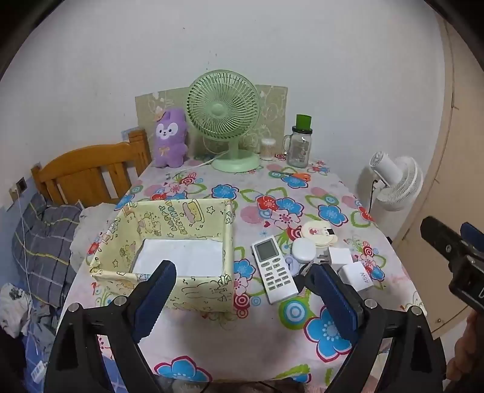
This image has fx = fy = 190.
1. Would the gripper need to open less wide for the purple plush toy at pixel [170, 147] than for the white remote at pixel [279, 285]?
no
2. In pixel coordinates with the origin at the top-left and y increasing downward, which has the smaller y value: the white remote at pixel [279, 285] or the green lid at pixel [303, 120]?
the green lid
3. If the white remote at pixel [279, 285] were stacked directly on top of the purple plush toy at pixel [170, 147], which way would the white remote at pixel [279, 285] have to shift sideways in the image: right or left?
left
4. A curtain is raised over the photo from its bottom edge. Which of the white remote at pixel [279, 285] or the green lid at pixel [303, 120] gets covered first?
the white remote
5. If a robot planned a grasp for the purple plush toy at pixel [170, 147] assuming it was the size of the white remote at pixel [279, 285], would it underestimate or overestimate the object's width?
underestimate
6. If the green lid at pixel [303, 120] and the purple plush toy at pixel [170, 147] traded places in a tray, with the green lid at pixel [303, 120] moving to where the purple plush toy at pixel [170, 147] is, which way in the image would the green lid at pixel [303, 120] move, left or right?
left
